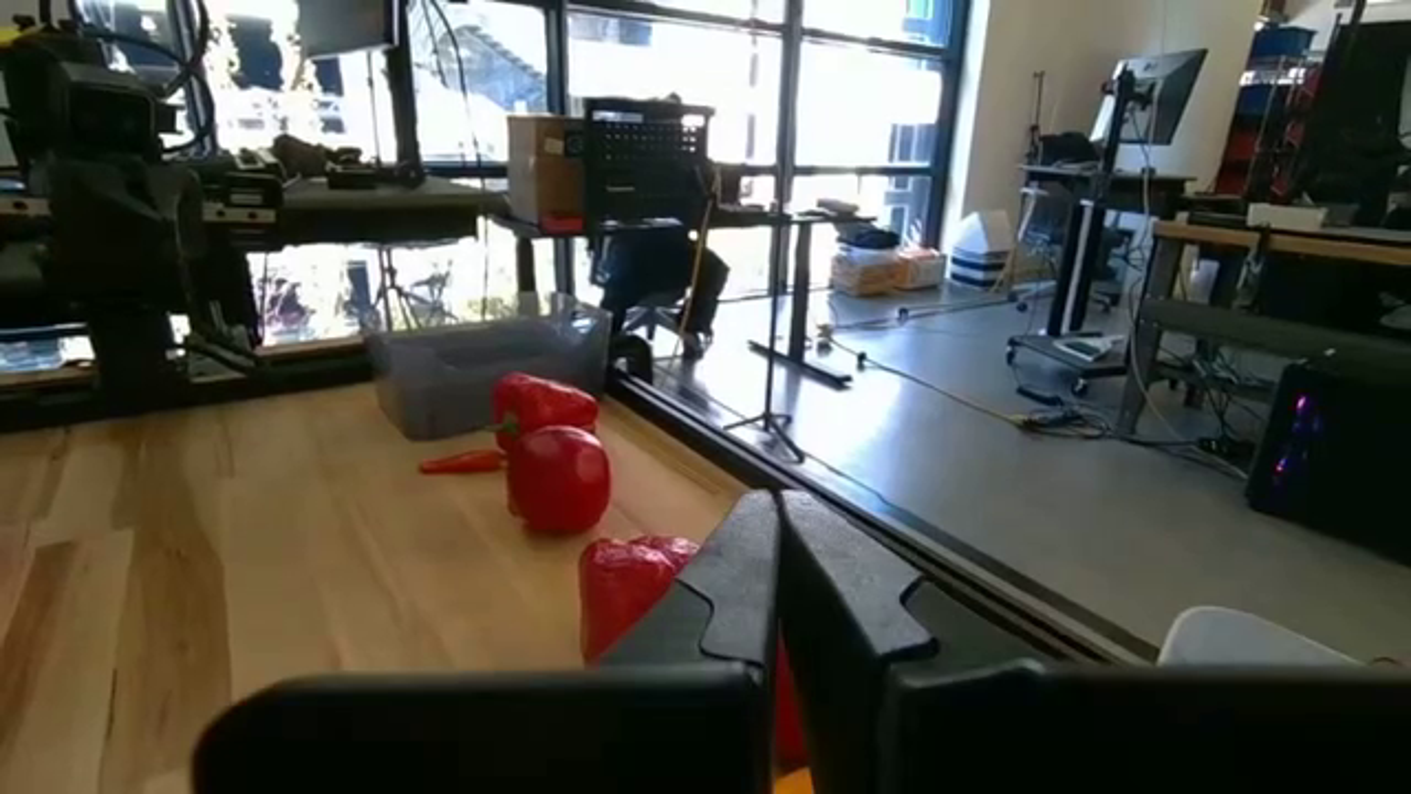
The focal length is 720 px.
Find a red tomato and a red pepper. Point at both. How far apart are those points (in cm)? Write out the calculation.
Red tomato: at (561, 473), depth ≈ 43.2 cm
Red pepper: at (541, 404), depth ≈ 51.7 cm
Gap in the image plane ≈ 5.2 cm
Depth gap = 51.7 − 43.2 = 8.5 cm
Total distance = √(gap in the image plane² + depth gap²) = √(5.2² + 8.5²) = 10.0 cm
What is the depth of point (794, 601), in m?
0.09
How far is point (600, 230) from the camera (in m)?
2.57
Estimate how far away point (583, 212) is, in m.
2.54
